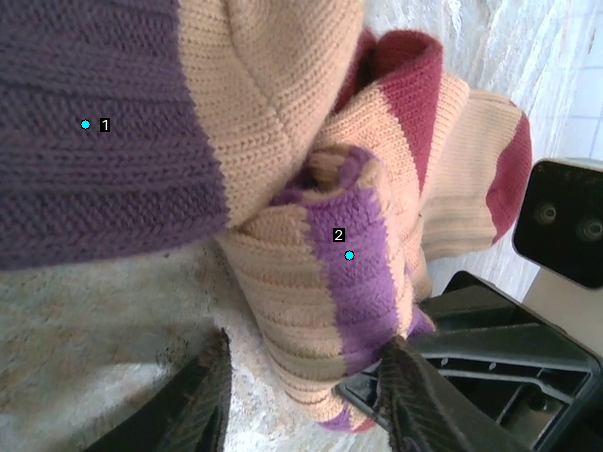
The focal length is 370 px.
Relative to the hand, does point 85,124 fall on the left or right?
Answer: left
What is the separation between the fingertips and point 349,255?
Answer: around 3.7 cm
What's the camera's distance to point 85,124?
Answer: around 5.1 cm
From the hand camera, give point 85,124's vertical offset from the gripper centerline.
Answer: 6.3 cm up
